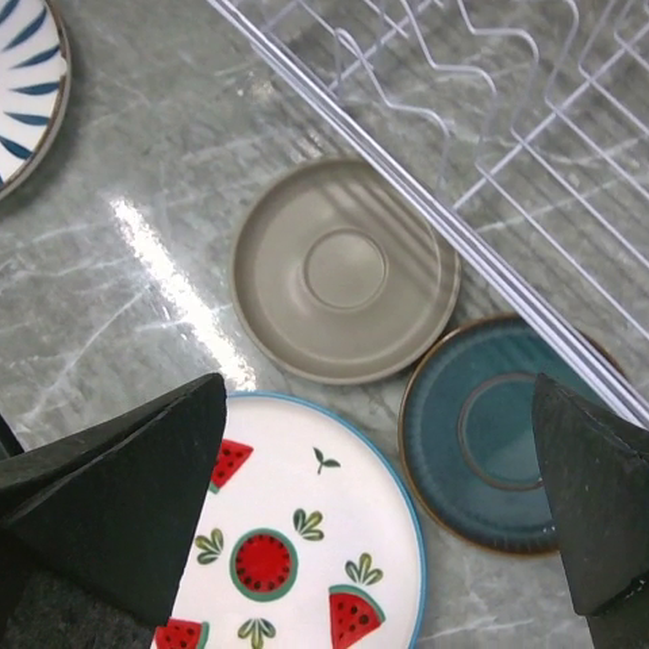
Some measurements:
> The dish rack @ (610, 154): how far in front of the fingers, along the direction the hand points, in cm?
Approximately 22.1 centimetres.
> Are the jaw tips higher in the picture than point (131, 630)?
Yes.
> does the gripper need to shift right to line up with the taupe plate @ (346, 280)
No.
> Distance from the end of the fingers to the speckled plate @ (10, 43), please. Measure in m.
Approximately 0.400 metres.
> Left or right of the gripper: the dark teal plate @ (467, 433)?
Right.
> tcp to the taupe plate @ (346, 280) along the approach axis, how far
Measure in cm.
Approximately 15.4 centimetres.
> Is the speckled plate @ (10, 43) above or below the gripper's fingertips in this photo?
Above.
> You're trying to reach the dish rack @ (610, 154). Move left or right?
Right.
